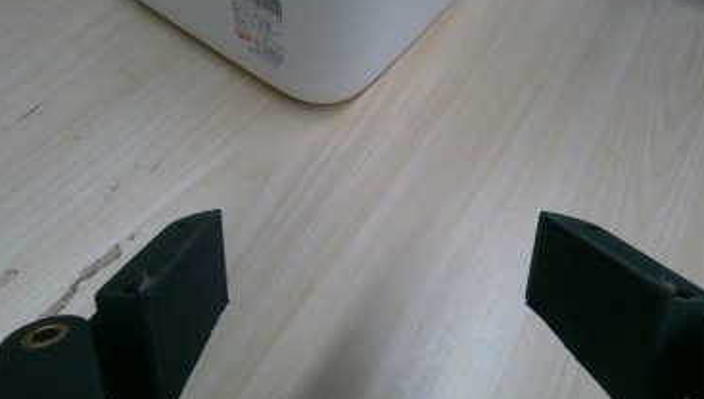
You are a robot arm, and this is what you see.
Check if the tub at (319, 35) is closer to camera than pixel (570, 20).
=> Yes
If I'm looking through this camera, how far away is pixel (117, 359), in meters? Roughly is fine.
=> About 0.07 m from the camera.
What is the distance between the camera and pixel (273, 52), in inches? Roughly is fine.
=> It's roughly 7 in from the lens.
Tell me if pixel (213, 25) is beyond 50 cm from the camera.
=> No
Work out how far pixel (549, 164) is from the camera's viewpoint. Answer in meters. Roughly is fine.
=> Depth: 0.23 m.
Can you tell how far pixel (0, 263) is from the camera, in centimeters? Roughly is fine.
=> Roughly 16 cm from the viewpoint.
